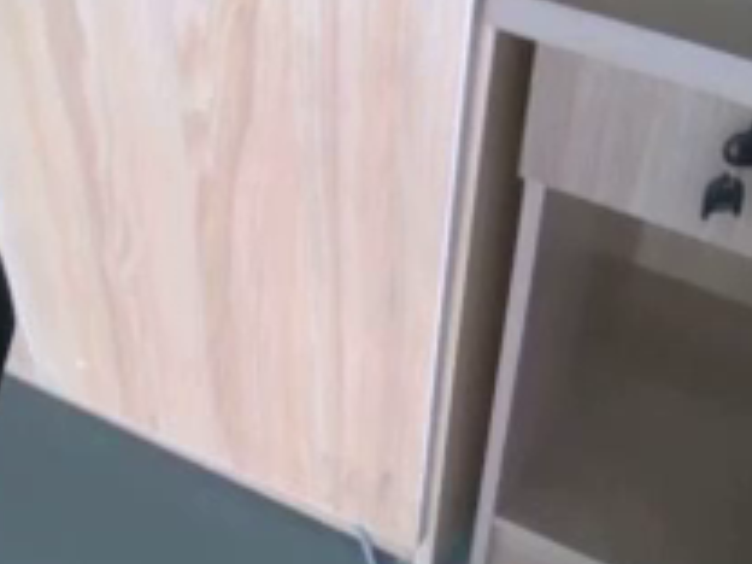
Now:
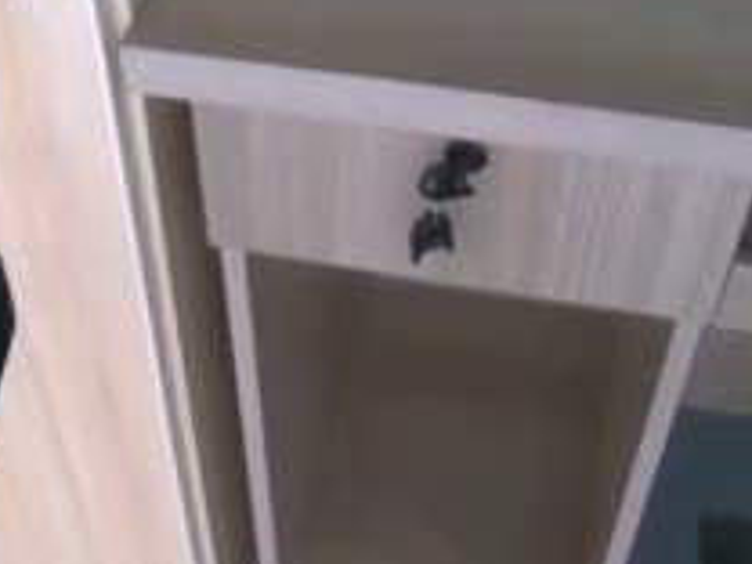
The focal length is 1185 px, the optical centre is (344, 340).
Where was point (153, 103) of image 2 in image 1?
[503, 37]
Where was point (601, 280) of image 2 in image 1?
out of view
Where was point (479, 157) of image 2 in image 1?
out of view
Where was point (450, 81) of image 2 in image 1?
out of view
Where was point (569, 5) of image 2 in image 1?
out of view
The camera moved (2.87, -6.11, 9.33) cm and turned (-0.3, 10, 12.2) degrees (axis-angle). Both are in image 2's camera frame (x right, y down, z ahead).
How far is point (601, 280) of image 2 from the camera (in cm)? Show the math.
In image 1: out of view, so can't triangulate
Depth ≈ 62.0 cm
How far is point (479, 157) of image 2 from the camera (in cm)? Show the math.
In image 1: out of view, so can't triangulate
Depth ≈ 56.9 cm
